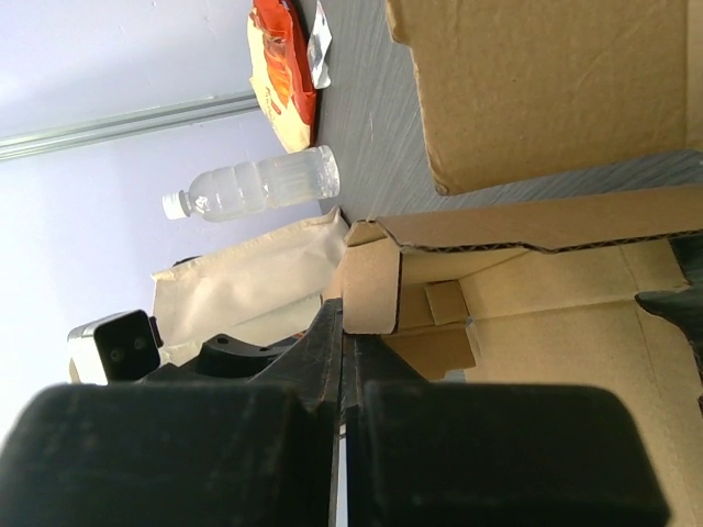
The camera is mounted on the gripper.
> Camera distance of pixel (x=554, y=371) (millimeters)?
161 millimeters from the camera.
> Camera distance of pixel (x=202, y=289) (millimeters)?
517 millimeters from the camera.
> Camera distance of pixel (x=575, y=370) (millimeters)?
150 millimeters from the camera.
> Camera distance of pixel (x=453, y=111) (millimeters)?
85 millimeters from the camera.
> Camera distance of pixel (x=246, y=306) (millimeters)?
476 millimeters from the camera.
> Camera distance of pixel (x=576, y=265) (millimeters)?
140 millimeters from the camera.
